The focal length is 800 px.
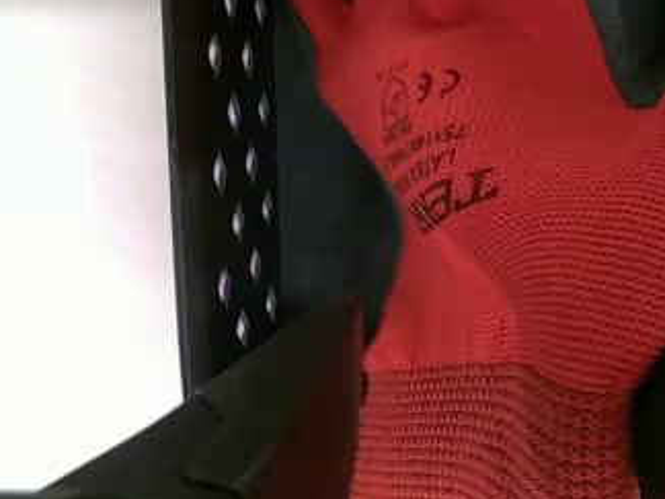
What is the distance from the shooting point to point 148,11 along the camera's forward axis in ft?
0.692

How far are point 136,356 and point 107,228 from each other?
36mm

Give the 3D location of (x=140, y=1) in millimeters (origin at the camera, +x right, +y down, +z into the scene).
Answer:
(-50, -65, 211)

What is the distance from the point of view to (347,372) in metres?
0.090

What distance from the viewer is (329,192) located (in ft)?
0.652

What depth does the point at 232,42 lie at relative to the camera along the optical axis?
0.165 metres

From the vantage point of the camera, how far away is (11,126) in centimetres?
22.2

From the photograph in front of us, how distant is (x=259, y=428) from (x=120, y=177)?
161 mm

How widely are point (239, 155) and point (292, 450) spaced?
108 mm

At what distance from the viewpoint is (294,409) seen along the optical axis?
7.3cm

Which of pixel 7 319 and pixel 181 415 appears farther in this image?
pixel 7 319

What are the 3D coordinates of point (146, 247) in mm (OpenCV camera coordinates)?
(-49, -1, 221)

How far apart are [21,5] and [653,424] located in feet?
0.634

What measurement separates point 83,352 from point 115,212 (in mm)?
40

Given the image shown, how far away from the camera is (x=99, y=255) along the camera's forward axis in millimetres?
223

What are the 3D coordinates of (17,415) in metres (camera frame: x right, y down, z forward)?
(-0.087, 0.046, 0.236)

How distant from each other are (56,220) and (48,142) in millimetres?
21

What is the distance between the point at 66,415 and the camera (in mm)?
234

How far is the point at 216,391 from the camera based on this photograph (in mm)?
78
